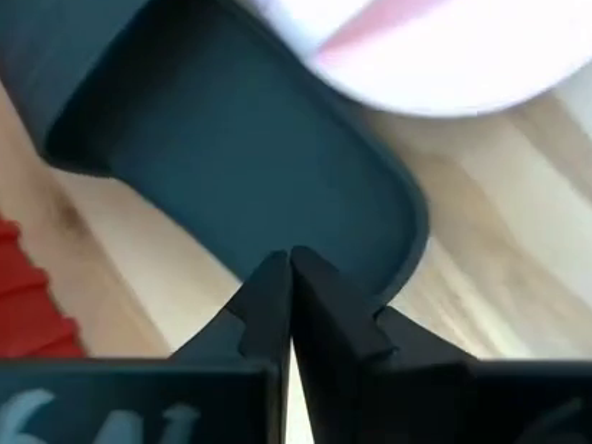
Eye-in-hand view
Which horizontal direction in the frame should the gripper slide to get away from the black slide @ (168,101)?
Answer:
right
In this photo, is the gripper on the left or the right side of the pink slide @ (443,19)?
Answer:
left
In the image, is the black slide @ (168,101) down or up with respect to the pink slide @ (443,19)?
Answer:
down
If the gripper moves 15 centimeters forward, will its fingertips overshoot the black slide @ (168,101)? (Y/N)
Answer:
Y
